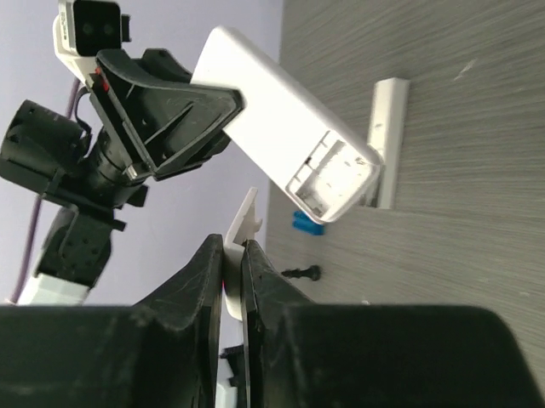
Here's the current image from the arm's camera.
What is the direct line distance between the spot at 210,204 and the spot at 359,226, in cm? approx. 38.7 cm
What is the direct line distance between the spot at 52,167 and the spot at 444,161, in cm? approx. 37.6 cm
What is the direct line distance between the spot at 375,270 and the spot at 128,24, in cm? approx. 38.8 cm
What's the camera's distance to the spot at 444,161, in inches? approx. 15.5 in
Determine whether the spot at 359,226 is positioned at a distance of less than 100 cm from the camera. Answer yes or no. yes
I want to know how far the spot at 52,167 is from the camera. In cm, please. approx. 29.9 cm
